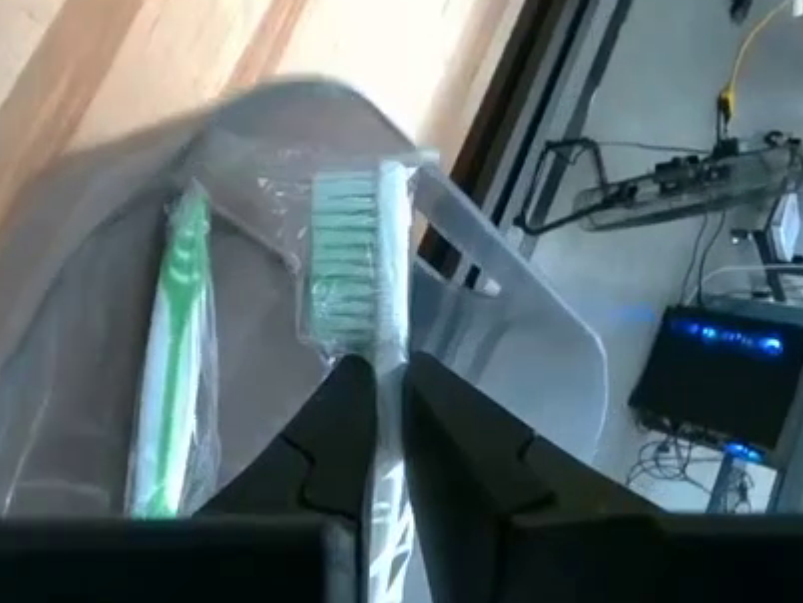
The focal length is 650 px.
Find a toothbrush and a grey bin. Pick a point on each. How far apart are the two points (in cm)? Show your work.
Toothbrush: at (180, 312), depth: about 16.5 cm
Grey bin: at (6, 428), depth: about 14.7 cm
Offset in the image plane: about 4.4 cm
Depth offset = 16.5 - 14.7 = 1.8 cm
Distance = sqrt(offset in the image plane^2 + depth offset^2) = sqrt(4.4^2 + 1.8^2) = 4.8 cm
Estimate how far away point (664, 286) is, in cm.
254.5
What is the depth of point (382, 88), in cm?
21.3
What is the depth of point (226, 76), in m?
0.17
